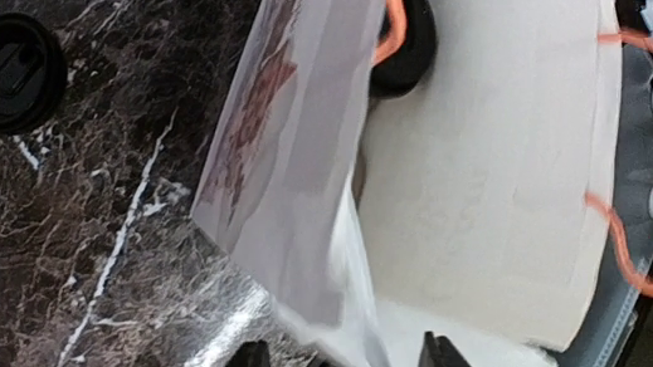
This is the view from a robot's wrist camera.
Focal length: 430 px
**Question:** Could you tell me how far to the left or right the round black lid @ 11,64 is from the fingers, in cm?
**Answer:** Left 25.1 cm.

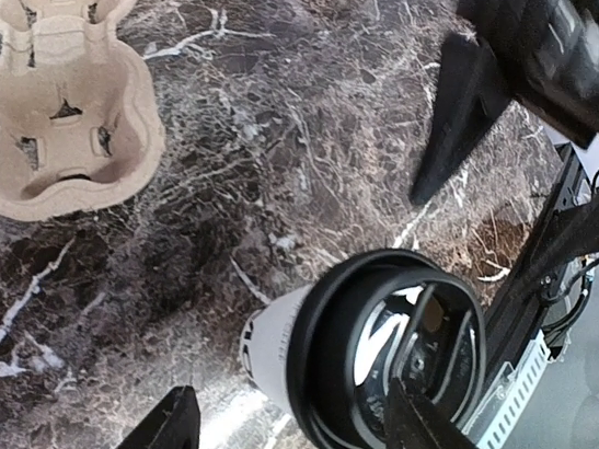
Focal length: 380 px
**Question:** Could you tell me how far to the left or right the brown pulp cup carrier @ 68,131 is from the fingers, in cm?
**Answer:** Left 13.7 cm.

